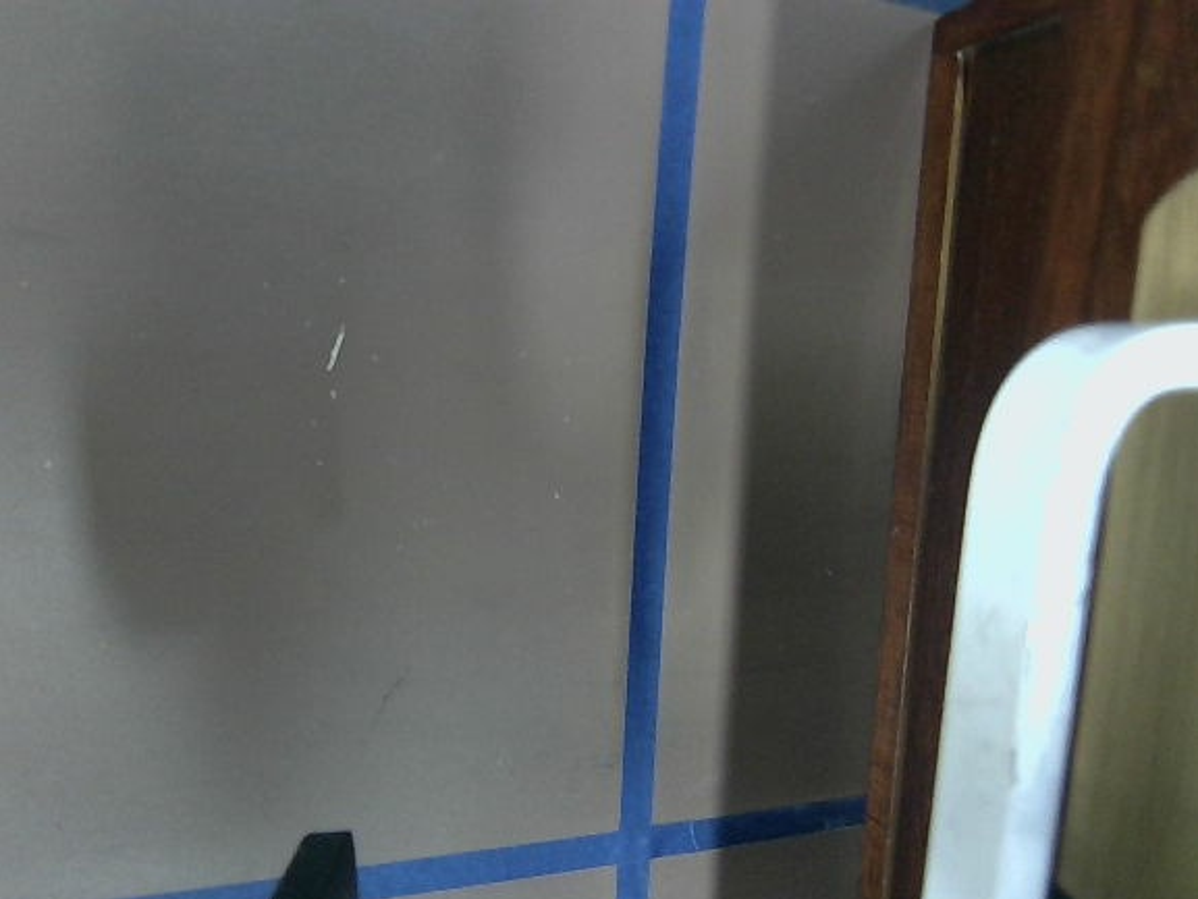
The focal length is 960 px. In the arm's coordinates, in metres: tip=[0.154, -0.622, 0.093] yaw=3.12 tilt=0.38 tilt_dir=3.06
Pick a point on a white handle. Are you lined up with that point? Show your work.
White handle: at (1020, 667)
Where the gripper would land: (482, 680)
Error right in the image: about 0.039 m
Error up in the image: about 0.038 m
Image right, in the arm's axes = (cos(yaw), sin(yaw)) = (cos(3.12), sin(3.12)) = (-1.000, 0.022)
Image up, in the arm's axes = (-sin(yaw), cos(yaw)) = (-0.022, -1.000)
Move = error right * image right + error up * image up = 0.039 * (-1.000, 0.022) + 0.038 * (-0.022, -1.000) = (-0.040, -0.037) m
Target = tip + move = (0.154, -0.622) + (-0.040, -0.037) = (0.114, -0.659) m
Distance to move = sqrt((-0.040)^2 + (-0.037)^2) = 0.054 m
Lined up (within 0.02 m)? 0.054 >= 0.02, so no
